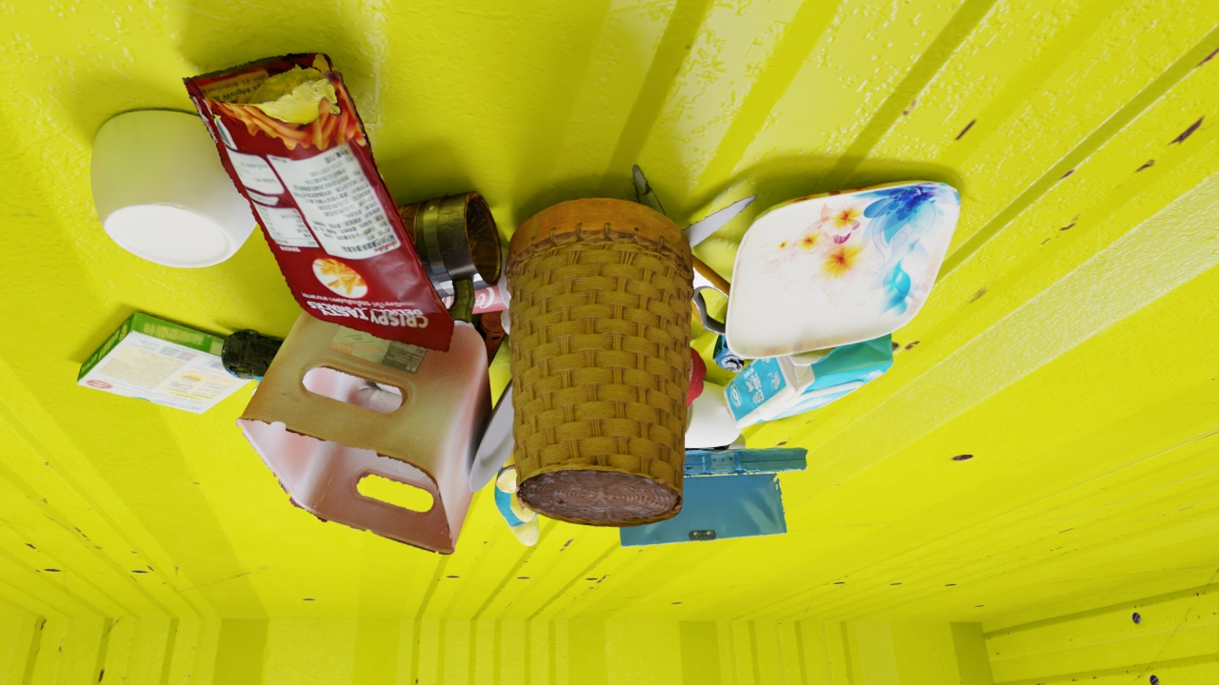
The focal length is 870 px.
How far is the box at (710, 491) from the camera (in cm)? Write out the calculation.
Opposite edges: (619, 528), (784, 515)
Physical size across the view: about 20.3 cm
Size in pixels = sqrt((784 - 619)^2 + (528 - 515)^2) = 166 px
Distance = focal length * physical size / size in pixels = 870 * 20.3 / 166 = 106.4 cm
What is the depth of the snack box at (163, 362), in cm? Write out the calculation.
Opposite edges: (100, 346), (246, 383)
Physical size across the view: about 15.8 cm
Size in pixels = sqrt((246 - 100)^2 + (383 - 346)^2) = 151 px
Distance = focal length * physical size / size in pixels = 870 * 15.8 / 151 = 91.0 cm
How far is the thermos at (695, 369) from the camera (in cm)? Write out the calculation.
Opposite edges: (503, 310), (702, 389)
Physical size across the view: about 20.8 cm
Size in pixels = sqrt((702 - 503)^2 + (389 - 310)^2) = 214 px
Distance = focal length * physical size / size in pixels = 870 * 20.8 / 214 = 84.6 cm
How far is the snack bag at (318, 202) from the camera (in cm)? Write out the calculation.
Opposite edges: (269, 57), (399, 342)
Physical size across the view: about 20.7 cm
Size in pixels = sqrt((399 - 269)^2 + (342 - 57)^2) = 313 px
Distance = focal length * physical size / size in pixels = 870 * 20.7 / 313 = 57.5 cm
